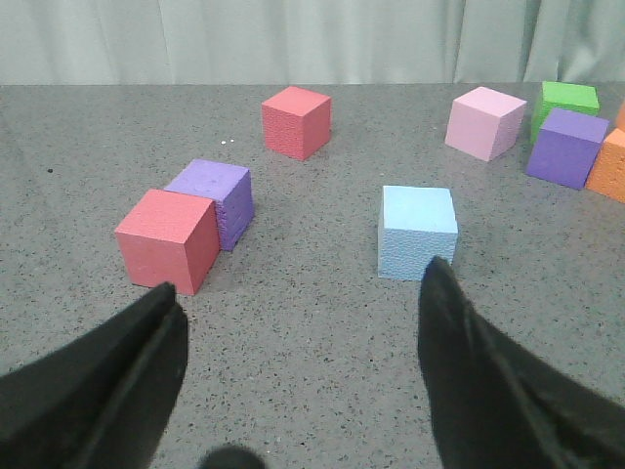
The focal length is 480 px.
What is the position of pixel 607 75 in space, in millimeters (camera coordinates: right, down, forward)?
(459, -214, 752)

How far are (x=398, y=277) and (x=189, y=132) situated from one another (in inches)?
14.24

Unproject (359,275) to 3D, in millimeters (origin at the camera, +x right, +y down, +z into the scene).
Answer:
(42, 56, 429)

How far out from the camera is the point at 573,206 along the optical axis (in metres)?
0.505

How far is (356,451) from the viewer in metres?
0.307

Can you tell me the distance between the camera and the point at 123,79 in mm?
759

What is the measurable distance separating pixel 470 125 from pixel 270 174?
244 millimetres

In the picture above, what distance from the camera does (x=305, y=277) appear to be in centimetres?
42.7

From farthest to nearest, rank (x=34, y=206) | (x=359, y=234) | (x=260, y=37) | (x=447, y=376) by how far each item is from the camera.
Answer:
(x=260, y=37) → (x=34, y=206) → (x=359, y=234) → (x=447, y=376)

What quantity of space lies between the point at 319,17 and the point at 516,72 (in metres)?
0.318

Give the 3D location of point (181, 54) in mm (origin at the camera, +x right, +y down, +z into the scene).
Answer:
(-202, -242, 734)

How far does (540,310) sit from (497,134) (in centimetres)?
23.3

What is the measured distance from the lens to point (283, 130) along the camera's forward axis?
1.866 feet

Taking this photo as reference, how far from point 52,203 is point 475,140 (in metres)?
0.481

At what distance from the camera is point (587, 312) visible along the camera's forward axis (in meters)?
0.394

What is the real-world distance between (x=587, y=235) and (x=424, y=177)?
17.3 centimetres

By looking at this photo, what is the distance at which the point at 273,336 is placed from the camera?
1.237 feet

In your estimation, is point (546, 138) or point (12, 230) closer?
point (12, 230)

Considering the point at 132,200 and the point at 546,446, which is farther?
the point at 132,200

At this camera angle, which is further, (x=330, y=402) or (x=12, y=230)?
(x=12, y=230)

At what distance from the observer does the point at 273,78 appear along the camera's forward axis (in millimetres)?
759

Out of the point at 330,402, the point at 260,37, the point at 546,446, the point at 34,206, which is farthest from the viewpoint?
the point at 260,37

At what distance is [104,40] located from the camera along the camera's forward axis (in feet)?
2.372
